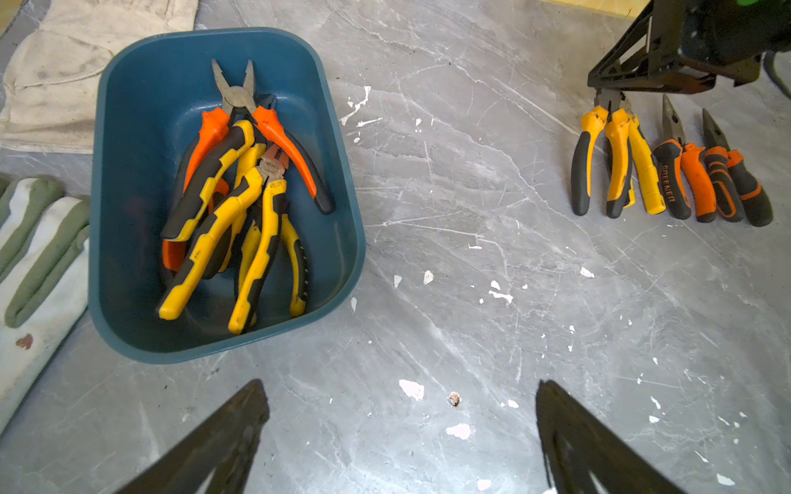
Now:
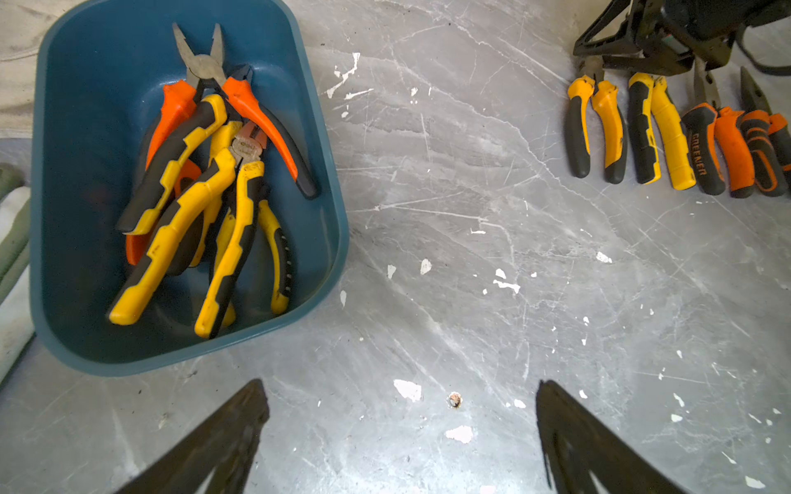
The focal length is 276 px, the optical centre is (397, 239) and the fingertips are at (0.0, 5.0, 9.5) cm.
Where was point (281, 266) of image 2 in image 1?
[299, 273]
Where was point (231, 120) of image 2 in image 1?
[257, 142]
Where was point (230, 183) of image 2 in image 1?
[256, 198]
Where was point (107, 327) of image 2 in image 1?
[147, 323]
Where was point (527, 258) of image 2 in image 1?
[518, 272]
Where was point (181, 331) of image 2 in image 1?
[208, 330]
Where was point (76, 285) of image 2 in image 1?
[124, 284]
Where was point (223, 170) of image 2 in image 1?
[253, 186]
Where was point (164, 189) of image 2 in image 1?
[203, 201]
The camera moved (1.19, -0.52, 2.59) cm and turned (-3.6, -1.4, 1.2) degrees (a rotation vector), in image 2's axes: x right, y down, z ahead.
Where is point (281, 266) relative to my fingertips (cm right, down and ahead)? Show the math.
Match in image 1: (299, 273)
Lens distortion: small
With the camera's turn undone = (299, 273) rotated by (3.6, 1.4, -1.2) degrees = (308, 257)
Parallax in x = 308 - 281 = 27 px
Pixels from centre = 308 - 397 = -89 px
Depth = (focal length * move right - pixels from centre * move ahead) / parallax = (276 * 1.19 - (-89) * 2.59) / 27 = (328.44 - (-230.51)) / 27 = 558.95 / 27 = 20.7 cm
Right of the camera ~ -8.8 cm
Down from the camera ~ 1.9 cm
From the fingertips = (right, down, depth) - fingertips = (-8.8, 1.9, 20.7) - (0.0, 5.0, 9.5) = (-8.8, -3.1, 11.2) cm
Would closing now pinch that exact spot? no
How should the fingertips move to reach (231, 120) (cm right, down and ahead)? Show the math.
Match in image 1: (257, 142)
Lens distortion: small
With the camera's turn undone = (257, 142) rotated by (3.6, 1.4, -1.2) degrees = (260, 126)
Parallax in x = 260 - 231 = 29 px
Pixels from centre = 260 - 397 = -137 px
Depth = (focal length * move right - pixels from centre * move ahead) / parallax = (276 * 1.19 - (-137) * 2.59) / 29 = (328.44 - (-354.83)) / 29 = 683.27 / 29 = 23.6 cm
Right of the camera ~ -14.2 cm
Down from the camera ~ -9.5 cm
From the fingertips = (right, down, depth) - fingertips = (-14.2, -9.5, 23.6) - (0.0, 5.0, 9.5) = (-14.2, -14.5, 14.1) cm
Would closing now pinch that exact spot? no
